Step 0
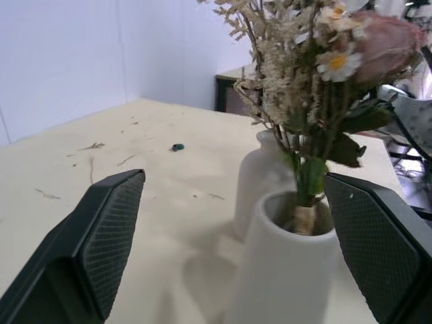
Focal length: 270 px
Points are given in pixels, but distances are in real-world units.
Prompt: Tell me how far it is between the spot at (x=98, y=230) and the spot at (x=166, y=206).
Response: 0.347 meters.

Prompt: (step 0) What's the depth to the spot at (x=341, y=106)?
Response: 0.154 meters.

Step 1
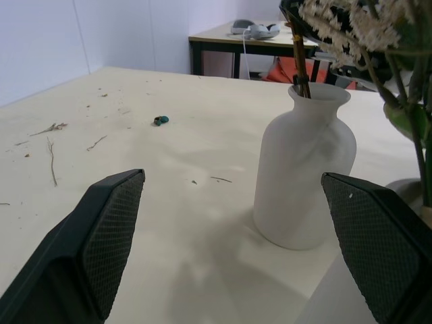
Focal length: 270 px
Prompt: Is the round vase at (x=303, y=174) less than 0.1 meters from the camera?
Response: No.

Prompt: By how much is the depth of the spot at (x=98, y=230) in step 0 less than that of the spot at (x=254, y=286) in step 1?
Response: 0.153 meters.

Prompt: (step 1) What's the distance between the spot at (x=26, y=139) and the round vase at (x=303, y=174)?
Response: 0.442 meters.

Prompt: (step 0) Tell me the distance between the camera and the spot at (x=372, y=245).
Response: 0.071 meters.

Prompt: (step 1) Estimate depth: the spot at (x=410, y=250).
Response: 0.060 meters.

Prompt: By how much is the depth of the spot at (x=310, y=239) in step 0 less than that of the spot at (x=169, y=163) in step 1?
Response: 0.219 meters.

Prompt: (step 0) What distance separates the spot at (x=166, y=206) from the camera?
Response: 0.405 meters.

